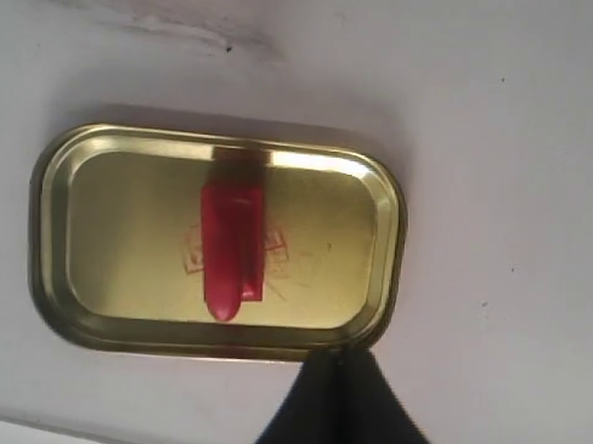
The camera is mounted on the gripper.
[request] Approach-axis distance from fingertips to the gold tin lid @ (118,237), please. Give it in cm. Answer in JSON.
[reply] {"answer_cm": 11.0}
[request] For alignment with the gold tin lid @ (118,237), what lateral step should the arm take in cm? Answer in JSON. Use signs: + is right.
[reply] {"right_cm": -8.2}
